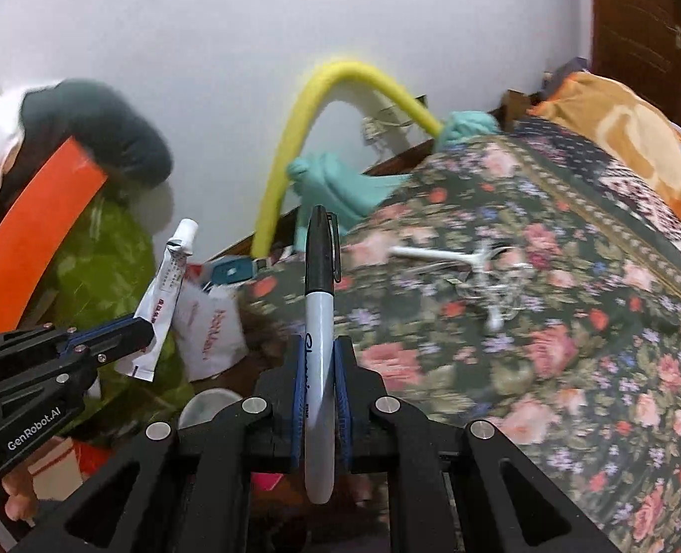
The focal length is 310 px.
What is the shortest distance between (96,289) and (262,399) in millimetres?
429

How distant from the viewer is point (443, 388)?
0.233m

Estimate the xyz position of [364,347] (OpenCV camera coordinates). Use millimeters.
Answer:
(23, 65, 277)

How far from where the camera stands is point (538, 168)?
38.6 cm

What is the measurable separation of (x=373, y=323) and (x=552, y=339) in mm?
181

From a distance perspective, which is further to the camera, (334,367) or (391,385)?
(391,385)

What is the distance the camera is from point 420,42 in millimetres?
828

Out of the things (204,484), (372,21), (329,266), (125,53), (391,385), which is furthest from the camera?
(372,21)

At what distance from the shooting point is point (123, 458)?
4.7 cm

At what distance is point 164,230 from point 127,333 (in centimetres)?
79.8

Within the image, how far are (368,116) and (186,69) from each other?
609 millimetres

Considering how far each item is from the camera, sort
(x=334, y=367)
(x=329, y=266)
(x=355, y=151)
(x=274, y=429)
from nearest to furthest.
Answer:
(x=274, y=429) → (x=334, y=367) → (x=329, y=266) → (x=355, y=151)

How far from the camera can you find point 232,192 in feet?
2.825

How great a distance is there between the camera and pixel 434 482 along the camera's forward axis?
0.165 ft

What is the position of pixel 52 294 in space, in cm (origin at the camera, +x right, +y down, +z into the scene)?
(-39.2, 2.8, 28.2)

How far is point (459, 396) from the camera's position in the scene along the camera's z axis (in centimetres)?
22.4

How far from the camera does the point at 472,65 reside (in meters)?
1.015

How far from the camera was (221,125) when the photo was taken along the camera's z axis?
70.6 centimetres

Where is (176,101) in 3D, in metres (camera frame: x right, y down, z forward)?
(-0.397, -0.437, 0.591)

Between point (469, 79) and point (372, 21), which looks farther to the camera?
point (469, 79)

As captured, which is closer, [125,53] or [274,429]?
[274,429]

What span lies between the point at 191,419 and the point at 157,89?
0.783 m

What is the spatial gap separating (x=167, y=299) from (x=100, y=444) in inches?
35.43
